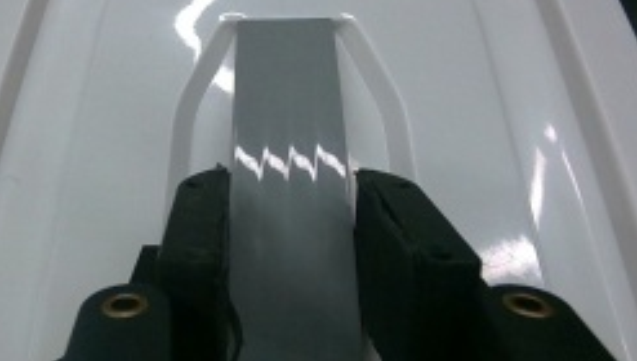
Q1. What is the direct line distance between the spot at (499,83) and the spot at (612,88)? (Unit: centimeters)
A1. 2.6

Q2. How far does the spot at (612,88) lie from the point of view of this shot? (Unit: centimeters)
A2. 12.8

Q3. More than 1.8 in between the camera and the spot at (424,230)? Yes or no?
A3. Yes.

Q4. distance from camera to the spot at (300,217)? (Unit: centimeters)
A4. 10.3

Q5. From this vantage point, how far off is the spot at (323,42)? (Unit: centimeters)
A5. 13.9

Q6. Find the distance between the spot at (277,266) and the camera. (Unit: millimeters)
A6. 97

